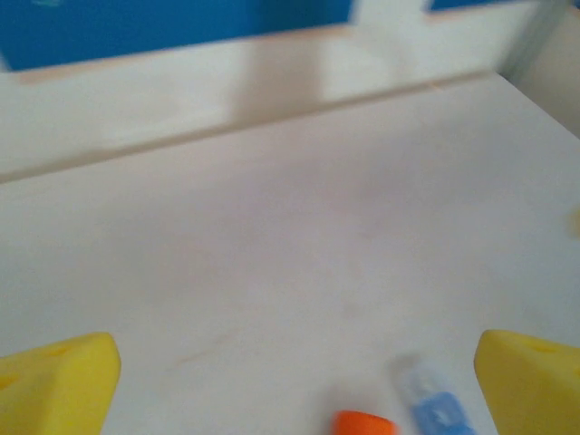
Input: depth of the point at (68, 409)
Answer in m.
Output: About 0.075 meters
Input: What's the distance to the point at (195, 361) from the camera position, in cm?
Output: About 33.8 centimeters
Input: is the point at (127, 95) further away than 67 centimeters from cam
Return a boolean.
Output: False
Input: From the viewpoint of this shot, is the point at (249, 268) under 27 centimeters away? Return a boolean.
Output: False
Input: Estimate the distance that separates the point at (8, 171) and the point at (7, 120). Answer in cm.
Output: About 7.7 centimeters
